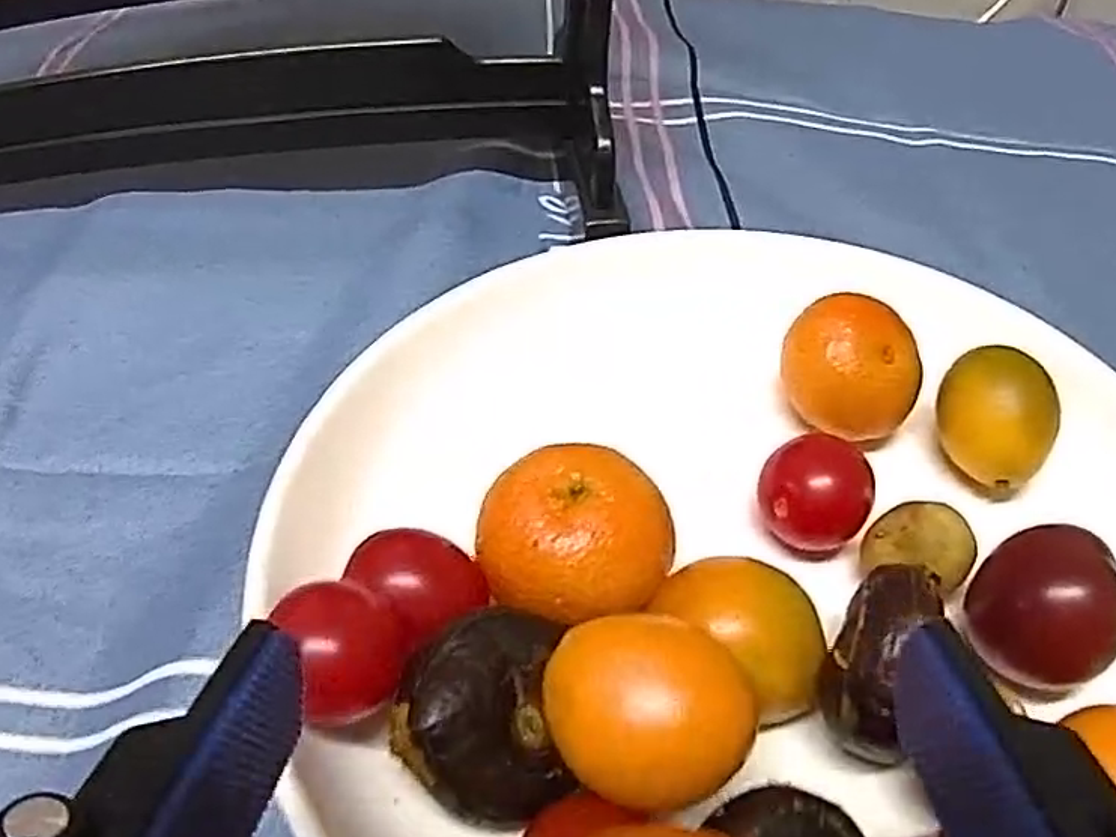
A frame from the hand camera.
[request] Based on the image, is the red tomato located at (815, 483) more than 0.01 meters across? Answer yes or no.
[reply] yes
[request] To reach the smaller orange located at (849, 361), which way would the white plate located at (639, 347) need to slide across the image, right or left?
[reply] right
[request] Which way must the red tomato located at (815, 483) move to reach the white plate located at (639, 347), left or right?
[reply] left
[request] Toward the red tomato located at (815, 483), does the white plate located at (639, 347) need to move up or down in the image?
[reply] down
